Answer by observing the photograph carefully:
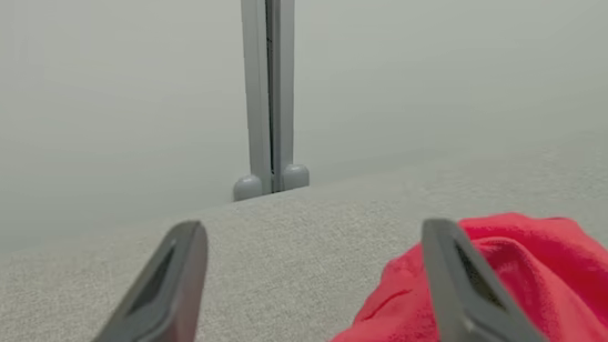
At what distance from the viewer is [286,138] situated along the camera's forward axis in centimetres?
71.6

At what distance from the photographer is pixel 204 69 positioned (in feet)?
2.036

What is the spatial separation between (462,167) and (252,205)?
18.8 cm

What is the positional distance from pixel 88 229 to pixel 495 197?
463 millimetres

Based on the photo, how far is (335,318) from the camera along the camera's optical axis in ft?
0.948

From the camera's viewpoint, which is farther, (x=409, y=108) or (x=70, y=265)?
(x=409, y=108)

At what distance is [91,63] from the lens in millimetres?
570

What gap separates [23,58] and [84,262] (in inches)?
11.32

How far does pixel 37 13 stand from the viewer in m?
0.530

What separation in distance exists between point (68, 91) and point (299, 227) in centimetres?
33.2

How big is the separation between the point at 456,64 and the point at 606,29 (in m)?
0.284

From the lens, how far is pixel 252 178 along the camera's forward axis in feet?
2.326

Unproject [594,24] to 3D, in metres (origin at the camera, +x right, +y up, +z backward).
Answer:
(0.453, 0.228, -0.826)

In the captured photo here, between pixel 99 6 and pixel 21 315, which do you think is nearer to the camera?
pixel 21 315

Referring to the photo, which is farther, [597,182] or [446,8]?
[446,8]

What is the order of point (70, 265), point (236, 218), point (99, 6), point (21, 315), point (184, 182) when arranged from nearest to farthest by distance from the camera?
point (21, 315) → point (70, 265) → point (236, 218) → point (99, 6) → point (184, 182)

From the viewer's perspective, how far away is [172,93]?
619mm

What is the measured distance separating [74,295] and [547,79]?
766 millimetres

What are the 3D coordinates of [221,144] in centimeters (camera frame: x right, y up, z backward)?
(-10.0, 3.2, -67.3)

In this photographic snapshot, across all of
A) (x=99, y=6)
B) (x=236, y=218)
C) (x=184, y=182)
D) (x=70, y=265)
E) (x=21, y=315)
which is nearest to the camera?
(x=21, y=315)

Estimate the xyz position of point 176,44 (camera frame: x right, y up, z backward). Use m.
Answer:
(-0.137, 0.137, -0.596)

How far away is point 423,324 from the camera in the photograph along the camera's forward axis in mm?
161

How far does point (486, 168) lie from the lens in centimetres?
46.5
